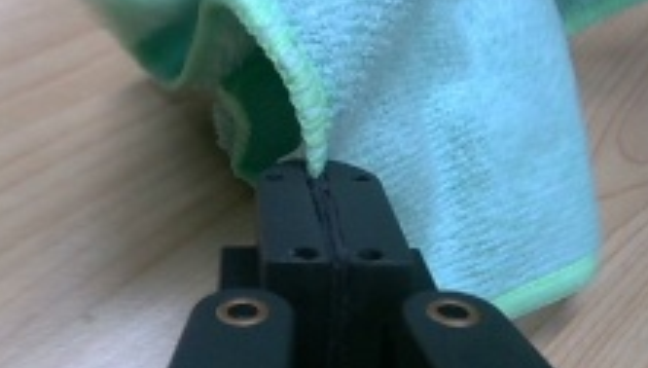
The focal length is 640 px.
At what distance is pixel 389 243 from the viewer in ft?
0.287

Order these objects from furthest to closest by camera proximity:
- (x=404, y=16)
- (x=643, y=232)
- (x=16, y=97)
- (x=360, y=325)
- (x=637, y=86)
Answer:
1. (x=637, y=86)
2. (x=643, y=232)
3. (x=16, y=97)
4. (x=404, y=16)
5. (x=360, y=325)

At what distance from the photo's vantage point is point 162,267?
0.476 feet

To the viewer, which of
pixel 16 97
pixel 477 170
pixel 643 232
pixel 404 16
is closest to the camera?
pixel 404 16

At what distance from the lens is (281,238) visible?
0.291 ft

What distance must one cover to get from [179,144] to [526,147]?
87 millimetres

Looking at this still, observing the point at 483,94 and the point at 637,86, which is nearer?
the point at 483,94

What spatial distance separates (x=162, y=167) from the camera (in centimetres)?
16.2

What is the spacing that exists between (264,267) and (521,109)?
89 millimetres

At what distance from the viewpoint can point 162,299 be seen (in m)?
0.140

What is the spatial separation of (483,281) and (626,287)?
0.056m

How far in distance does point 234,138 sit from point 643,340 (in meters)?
0.116

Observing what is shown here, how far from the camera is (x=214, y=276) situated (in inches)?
5.78

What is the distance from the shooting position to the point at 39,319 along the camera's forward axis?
0.130 m

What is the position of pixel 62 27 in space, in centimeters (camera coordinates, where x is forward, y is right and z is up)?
(18.4, -7.7, 4.6)

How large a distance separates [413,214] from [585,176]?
52mm

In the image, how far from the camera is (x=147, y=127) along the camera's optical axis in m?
0.169

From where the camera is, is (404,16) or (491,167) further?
(491,167)

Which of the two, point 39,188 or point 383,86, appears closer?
point 383,86

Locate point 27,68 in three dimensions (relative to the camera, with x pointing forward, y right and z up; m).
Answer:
(0.172, -0.082, 0.032)

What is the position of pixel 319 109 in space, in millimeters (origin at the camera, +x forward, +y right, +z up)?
(106, -1, 12)

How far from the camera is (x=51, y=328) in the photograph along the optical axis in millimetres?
130
